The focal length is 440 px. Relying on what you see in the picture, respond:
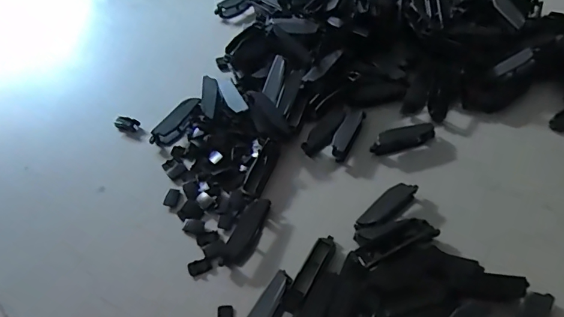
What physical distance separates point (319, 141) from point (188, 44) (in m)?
0.42

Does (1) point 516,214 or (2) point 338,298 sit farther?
(1) point 516,214

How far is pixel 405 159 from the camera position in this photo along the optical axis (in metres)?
0.47

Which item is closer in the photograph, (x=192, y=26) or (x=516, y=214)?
(x=516, y=214)

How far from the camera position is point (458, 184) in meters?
0.45

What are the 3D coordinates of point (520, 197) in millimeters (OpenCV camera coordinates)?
(234, 38, 431)

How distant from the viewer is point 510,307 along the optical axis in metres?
0.36

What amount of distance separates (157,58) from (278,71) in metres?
0.32

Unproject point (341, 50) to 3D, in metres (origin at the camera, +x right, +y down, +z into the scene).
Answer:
(0.071, -0.130, 0.526)

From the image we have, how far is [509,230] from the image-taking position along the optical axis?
0.41 m

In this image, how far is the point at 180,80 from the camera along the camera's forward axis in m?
0.81

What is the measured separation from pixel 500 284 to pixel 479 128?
189 mm

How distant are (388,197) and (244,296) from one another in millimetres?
161

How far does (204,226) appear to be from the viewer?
0.42 metres

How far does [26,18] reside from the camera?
1.708 feet

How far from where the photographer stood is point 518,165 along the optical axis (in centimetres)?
45.5

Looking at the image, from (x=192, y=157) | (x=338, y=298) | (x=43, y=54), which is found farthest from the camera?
(x=43, y=54)

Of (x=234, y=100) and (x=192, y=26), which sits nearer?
(x=234, y=100)

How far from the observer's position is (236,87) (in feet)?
1.70

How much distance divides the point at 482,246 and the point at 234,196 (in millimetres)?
238

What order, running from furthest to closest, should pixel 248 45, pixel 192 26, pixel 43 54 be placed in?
pixel 192 26
pixel 43 54
pixel 248 45

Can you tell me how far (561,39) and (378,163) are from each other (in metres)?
0.30

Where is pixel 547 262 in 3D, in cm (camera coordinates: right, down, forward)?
(23.5, 9.2, 39.0)
